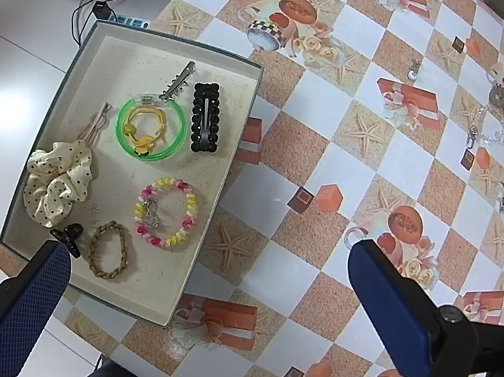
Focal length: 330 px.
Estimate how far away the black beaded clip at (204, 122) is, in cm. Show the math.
Physical size: about 7.9 cm
Edges: (203, 152), (207, 83)
Size in the image = sqrt((207 - 203)^2 + (152 - 83)^2) = 69 px
Distance from the camera = focal length * physical size / size in the image = 330 * 7.9 / 69 = 37.8 cm
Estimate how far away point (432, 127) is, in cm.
35.1
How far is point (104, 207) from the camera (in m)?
0.34
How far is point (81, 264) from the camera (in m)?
0.33
